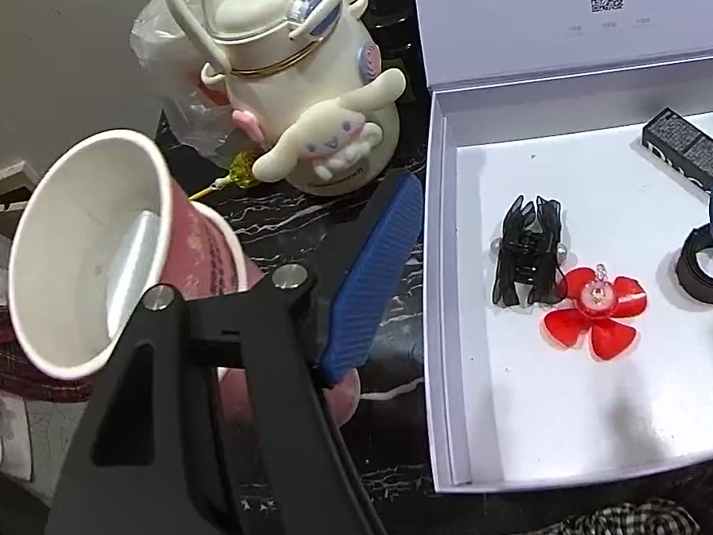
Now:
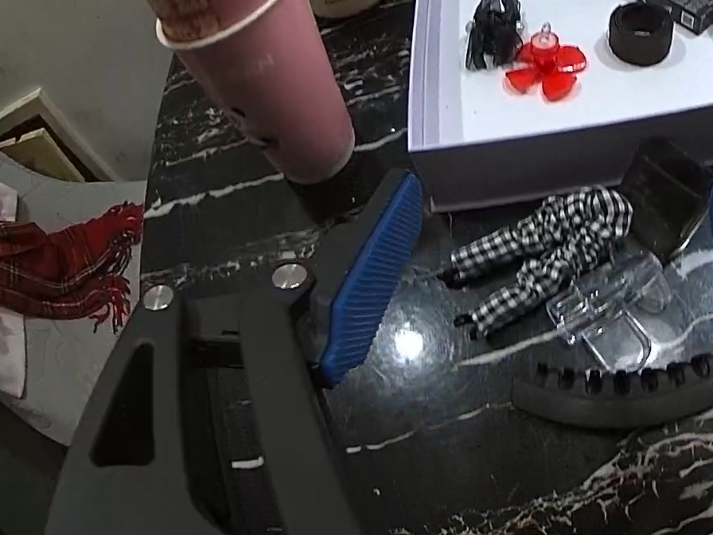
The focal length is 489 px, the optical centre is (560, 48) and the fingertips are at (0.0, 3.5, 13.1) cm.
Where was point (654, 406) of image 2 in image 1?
out of view
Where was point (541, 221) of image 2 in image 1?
out of view
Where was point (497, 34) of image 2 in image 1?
[533, 264]
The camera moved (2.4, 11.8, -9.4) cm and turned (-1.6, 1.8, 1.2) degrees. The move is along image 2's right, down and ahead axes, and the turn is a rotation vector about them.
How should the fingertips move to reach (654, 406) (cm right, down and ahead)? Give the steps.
In image 1: out of view, so can't triangulate
Estimated depth ~ 16.6 cm
Right of the camera ~ 4.0 cm
Down from the camera ~ 15.4 cm
Offset = (right, down, depth) - fingertips = (4.0, 15.4, 16.6) - (0.0, 3.5, 13.1) = (4.0, 11.9, 3.5) cm
Between the fingers? no
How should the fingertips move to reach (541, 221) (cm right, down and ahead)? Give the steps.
In image 1: out of view, so can't triangulate
Estimated depth ~ 22.8 cm
Right of the camera ~ -0.9 cm
Down from the camera ~ 8.4 cm
Offset = (right, down, depth) - fingertips = (-0.9, 8.4, 22.8) - (0.0, 3.5, 13.1) = (-0.9, 4.9, 9.7) cm
Between the fingers? no
